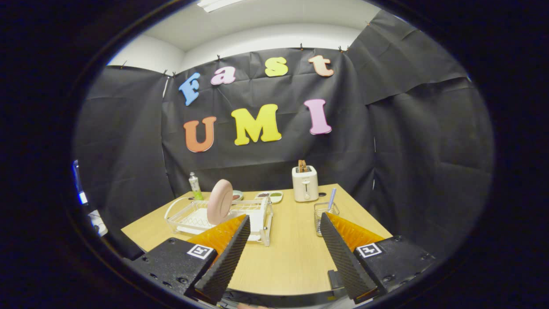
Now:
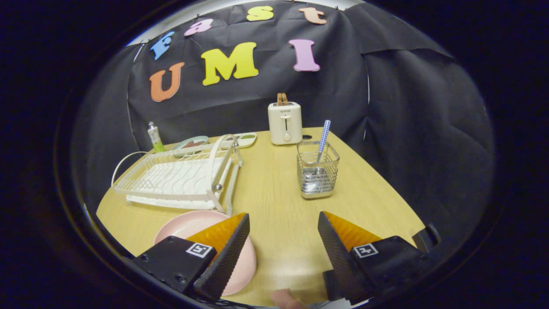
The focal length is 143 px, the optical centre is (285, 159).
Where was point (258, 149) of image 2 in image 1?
[284, 204]
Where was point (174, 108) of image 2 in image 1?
[209, 161]
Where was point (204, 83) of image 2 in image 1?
[236, 143]
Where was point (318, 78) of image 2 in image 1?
[330, 137]
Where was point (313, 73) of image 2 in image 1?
[326, 134]
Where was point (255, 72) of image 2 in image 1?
[279, 136]
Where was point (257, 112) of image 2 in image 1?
[282, 173]
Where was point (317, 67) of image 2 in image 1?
[329, 129]
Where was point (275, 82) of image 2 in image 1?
[295, 145]
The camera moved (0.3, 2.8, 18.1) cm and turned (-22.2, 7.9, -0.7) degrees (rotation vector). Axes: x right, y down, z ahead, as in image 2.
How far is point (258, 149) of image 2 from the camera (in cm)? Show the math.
Same point in image 1: (284, 204)
Lens distortion: too large to triangulate
Estimated depth ≈ 54.6 cm
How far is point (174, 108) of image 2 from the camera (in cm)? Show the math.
Same point in image 1: (209, 161)
Lens distortion: too large to triangulate
Estimated depth ≈ 65.5 cm
